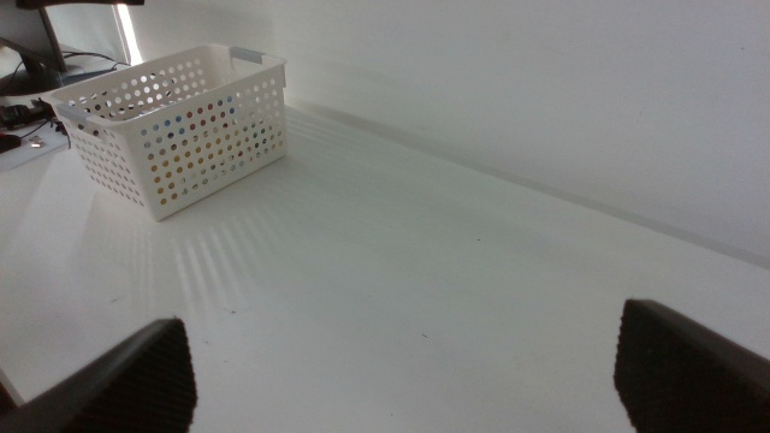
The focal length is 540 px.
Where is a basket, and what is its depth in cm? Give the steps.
Location: (175, 124)
Edges: (84, 162), (283, 101)
Span in pixels = √((283 − 84)² + (162 − 101)²) = 208 px
Actual span ≈ 27.7 cm
Depth = focal length × actual span ÷ span in pixels = 540 × 27.7 ÷ 208 = 71.9 cm
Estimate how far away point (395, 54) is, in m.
0.850
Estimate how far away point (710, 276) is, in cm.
57.6
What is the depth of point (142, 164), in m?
0.645
